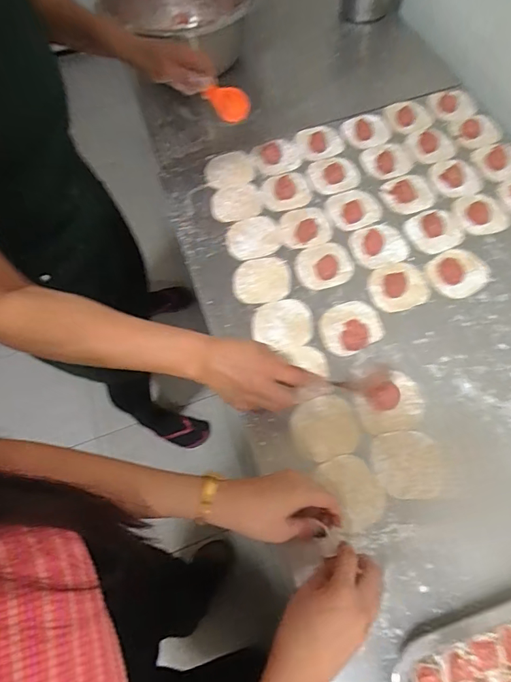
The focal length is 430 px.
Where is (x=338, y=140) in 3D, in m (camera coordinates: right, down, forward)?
(0.149, -0.357, 0.748)

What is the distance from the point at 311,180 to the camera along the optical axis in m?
0.71

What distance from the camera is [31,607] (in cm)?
21.9

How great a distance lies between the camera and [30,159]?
66.0 centimetres

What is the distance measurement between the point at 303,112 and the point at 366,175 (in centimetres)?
24.7

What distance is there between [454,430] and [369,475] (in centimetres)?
12.0

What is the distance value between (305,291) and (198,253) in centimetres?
17.8

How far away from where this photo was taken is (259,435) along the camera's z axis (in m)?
0.55

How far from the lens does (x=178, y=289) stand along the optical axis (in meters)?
1.50

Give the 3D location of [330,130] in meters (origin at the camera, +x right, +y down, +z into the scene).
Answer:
(0.135, -0.377, 0.754)

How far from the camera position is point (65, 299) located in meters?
0.47

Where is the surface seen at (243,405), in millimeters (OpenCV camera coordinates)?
(-12, 71, 485)

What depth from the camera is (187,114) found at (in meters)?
0.82

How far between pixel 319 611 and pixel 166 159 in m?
0.73

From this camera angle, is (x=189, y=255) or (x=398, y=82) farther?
(x=398, y=82)

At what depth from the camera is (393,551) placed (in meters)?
0.47

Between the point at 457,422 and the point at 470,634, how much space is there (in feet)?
0.72

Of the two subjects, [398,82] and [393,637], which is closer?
[393,637]

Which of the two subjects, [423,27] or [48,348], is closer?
[48,348]

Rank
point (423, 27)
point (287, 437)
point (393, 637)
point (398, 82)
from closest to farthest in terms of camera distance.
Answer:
1. point (393, 637)
2. point (287, 437)
3. point (398, 82)
4. point (423, 27)

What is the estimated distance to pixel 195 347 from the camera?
0.49 m

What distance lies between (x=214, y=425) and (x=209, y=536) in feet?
1.08

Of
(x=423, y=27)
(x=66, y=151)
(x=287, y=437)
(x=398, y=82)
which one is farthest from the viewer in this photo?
(x=423, y=27)
